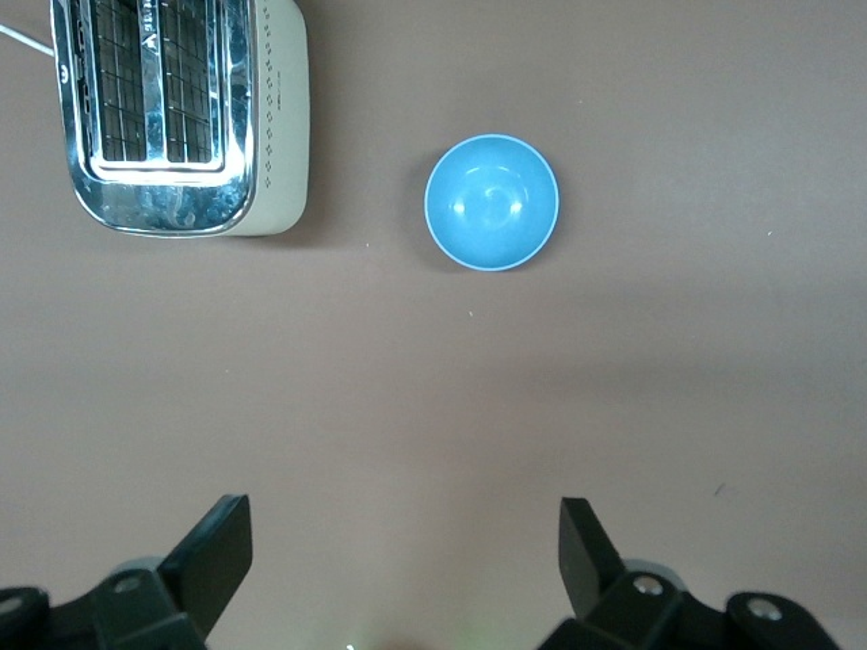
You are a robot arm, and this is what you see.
what is distance of the blue bowl to the camera
[A] 18.7 cm
[B] 56.2 cm
[C] 32.4 cm
[D] 10.8 cm
B
7.2 cm of clearance, enough for the blue bowl?
[A] Yes
[B] No
B
